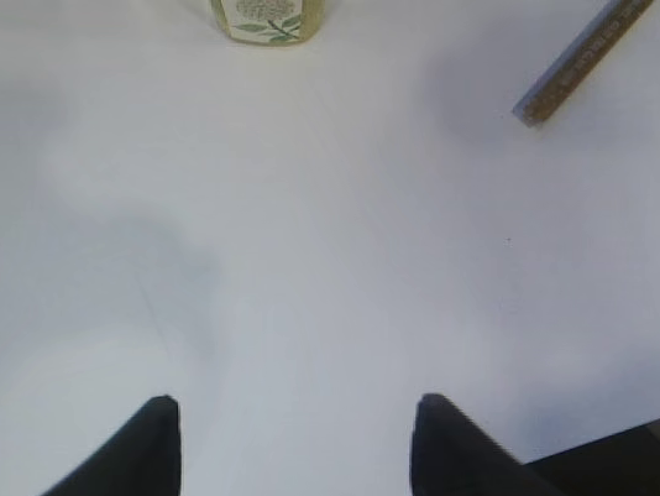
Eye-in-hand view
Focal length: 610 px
Ignoring sideways offset, the gold pen @ column 581, row 59 is ahead of the fingertips along the gripper's pointing direction by 246 mm.
With respect to the gripper tips, the lateral displacement of the gold pen @ column 581, row 59 is 154 mm to the right.
